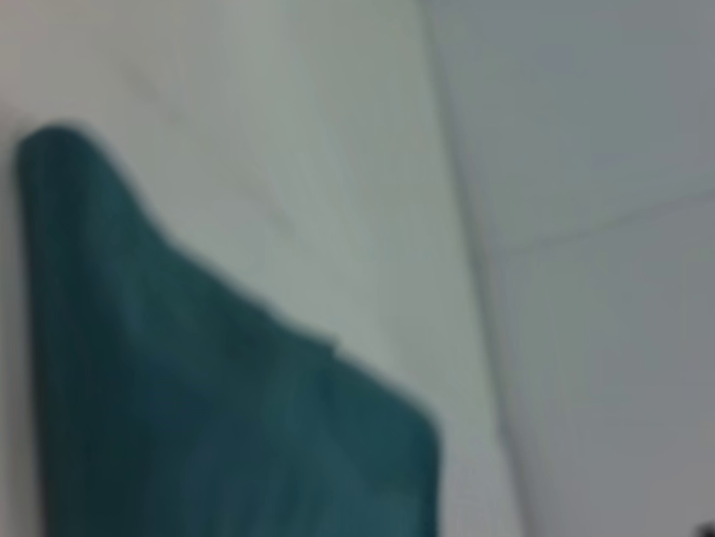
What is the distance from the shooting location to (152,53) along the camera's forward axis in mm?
486

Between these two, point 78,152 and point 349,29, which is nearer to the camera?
point 78,152

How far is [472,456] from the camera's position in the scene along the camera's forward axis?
84.9 centimetres

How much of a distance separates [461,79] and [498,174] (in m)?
0.135

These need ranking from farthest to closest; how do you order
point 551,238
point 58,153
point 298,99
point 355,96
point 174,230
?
point 551,238 > point 355,96 > point 298,99 > point 174,230 > point 58,153

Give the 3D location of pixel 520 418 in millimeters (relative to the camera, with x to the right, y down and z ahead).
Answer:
(152, 141, 972)

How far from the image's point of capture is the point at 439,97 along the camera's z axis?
114.8 centimetres

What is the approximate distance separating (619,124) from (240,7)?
0.539 metres

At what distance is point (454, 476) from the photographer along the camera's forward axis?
770mm

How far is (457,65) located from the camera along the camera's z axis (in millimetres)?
1158

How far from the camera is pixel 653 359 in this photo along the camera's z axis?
37.03 inches

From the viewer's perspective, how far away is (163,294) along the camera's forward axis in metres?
0.409

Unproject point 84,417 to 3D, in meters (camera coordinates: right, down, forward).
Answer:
(-0.086, 0.047, 0.331)

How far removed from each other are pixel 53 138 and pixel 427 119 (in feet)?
2.407

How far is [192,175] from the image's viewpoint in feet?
1.606

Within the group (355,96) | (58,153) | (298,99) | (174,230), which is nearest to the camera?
(58,153)

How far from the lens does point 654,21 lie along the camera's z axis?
1075 millimetres

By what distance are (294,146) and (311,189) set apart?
29mm

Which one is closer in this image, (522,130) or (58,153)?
(58,153)

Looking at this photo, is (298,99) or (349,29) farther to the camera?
(349,29)

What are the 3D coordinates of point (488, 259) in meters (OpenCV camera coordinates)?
(0.133, -0.009, 1.048)

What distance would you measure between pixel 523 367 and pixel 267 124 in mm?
470

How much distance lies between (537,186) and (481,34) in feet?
0.693
